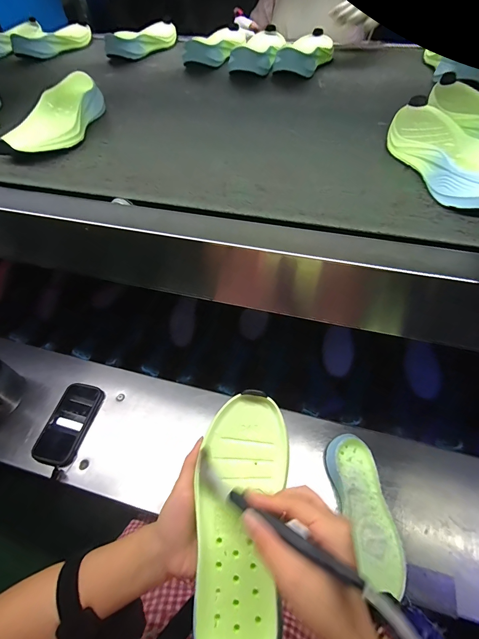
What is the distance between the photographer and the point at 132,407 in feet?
2.155

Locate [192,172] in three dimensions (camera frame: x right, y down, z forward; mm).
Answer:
(-61, -192, 408)

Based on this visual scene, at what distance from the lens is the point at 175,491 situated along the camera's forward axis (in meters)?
0.318

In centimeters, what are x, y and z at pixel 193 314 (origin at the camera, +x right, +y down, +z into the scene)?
(-11.7, -1.2, 80.1)

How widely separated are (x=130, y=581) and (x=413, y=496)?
0.478 metres

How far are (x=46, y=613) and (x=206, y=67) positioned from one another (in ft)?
3.002

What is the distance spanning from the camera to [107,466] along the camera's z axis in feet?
1.936

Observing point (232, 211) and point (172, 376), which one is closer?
point (232, 211)

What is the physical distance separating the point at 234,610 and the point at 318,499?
130 millimetres

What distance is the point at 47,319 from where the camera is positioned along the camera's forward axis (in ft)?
2.763

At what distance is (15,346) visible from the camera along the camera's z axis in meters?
0.814

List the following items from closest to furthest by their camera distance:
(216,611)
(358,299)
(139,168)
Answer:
(216,611), (139,168), (358,299)

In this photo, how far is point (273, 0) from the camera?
105.4cm

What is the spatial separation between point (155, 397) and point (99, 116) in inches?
20.75

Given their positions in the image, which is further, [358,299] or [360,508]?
[358,299]

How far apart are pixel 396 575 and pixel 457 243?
46.5 cm

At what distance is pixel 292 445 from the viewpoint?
594mm

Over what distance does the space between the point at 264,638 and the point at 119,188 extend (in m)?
0.491

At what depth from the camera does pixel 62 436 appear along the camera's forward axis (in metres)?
0.605

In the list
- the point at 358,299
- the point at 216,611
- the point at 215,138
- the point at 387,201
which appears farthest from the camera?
the point at 358,299

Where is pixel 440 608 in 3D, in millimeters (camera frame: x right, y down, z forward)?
(292, 418, 452)

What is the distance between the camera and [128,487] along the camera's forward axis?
577mm

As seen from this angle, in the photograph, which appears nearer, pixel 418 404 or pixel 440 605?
pixel 440 605
